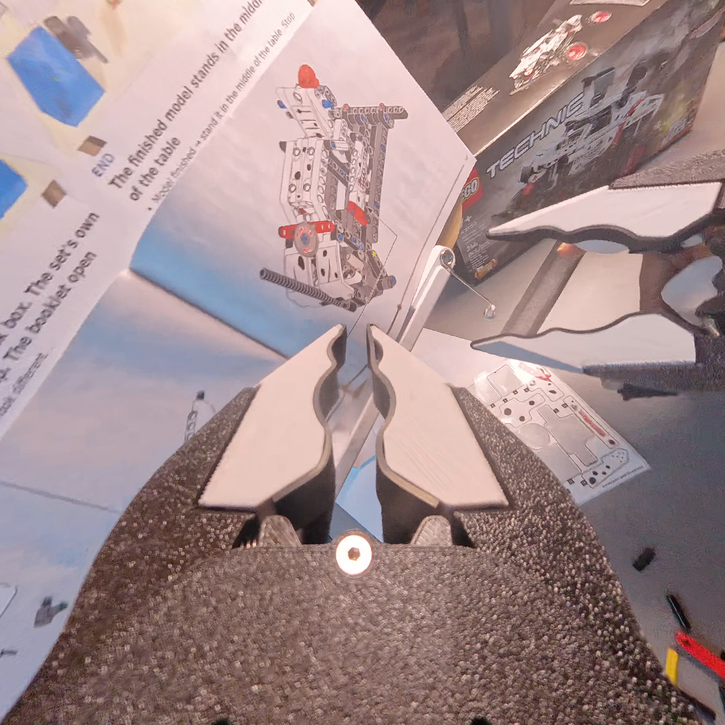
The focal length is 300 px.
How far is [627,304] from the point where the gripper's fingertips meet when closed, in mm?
280

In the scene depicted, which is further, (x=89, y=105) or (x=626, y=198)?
(x=626, y=198)

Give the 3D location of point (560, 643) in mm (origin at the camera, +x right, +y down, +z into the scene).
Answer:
(28, 40, 43)

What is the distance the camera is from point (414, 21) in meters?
2.142

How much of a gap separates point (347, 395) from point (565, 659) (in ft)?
0.489

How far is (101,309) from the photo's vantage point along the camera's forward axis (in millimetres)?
130

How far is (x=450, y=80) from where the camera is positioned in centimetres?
117.7

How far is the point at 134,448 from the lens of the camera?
0.143m

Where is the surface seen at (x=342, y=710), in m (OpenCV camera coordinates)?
(-0.002, 0.043, 0.037)

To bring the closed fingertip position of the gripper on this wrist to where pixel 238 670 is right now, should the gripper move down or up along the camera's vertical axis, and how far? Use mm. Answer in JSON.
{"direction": "down", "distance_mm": 55}

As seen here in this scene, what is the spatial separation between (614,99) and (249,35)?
299 millimetres

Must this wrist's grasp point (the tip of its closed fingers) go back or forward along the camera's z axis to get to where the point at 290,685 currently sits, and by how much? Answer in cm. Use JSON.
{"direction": "back", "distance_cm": 11.4}

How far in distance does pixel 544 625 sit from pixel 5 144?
0.701ft

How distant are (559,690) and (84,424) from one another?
0.177 m

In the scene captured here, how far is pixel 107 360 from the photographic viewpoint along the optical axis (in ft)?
0.441

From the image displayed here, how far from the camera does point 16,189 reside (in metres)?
0.117

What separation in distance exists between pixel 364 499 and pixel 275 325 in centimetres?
23.8

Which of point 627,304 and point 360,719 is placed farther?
point 627,304

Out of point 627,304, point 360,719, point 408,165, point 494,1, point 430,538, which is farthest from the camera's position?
point 494,1

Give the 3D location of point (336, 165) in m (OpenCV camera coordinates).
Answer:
(-0.014, -0.108, 0.167)

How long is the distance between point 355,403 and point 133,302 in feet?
0.392

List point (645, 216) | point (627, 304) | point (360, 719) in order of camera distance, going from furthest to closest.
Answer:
point (627, 304), point (645, 216), point (360, 719)

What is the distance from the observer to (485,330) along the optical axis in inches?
13.35

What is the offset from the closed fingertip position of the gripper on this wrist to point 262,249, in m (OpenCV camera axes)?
(-0.052, -0.044, 0.004)

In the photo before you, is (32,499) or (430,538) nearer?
(430,538)

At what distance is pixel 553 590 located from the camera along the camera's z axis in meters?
0.051

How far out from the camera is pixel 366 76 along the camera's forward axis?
0.549 ft
